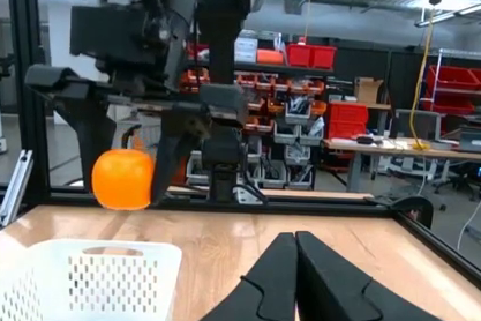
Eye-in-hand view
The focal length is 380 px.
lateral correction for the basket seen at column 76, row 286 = Left 0.20 m
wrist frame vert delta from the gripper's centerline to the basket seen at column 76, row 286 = Down 0.18 m
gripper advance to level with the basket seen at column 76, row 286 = 0.23 m
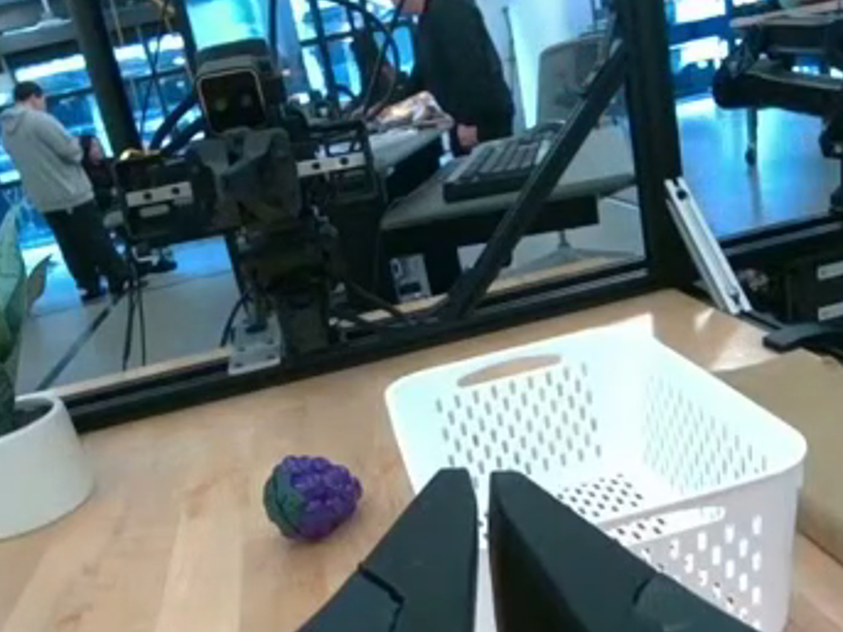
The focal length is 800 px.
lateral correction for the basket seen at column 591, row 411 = Right 0.09 m
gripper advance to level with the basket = 0.33 m
